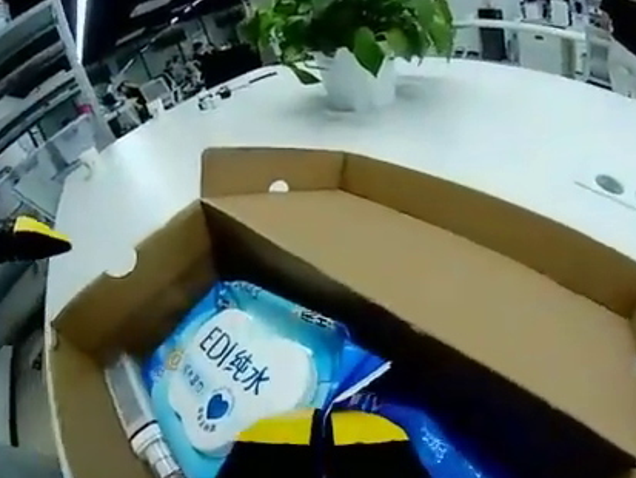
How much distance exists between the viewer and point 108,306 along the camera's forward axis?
0.200m

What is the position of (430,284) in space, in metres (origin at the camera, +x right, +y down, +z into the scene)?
(0.053, 0.021, 0.145)

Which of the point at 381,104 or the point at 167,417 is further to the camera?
the point at 381,104

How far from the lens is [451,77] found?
26.20 inches

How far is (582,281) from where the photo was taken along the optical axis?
6.64 inches

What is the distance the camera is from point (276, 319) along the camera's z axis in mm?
166

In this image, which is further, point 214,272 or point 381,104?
point 381,104

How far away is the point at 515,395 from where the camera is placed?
83mm

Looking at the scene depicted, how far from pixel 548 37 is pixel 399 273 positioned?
306.5cm

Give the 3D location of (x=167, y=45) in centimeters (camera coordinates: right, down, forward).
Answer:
(-287.1, -377.2, 494.6)

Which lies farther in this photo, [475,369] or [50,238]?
[50,238]

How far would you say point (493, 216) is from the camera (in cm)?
21.8

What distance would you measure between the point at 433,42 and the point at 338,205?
414 millimetres

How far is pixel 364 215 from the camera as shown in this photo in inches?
9.75

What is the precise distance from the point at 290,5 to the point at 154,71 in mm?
6225

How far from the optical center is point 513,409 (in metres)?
0.085

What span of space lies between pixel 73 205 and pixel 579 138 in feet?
3.660

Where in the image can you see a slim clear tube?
(142,429)
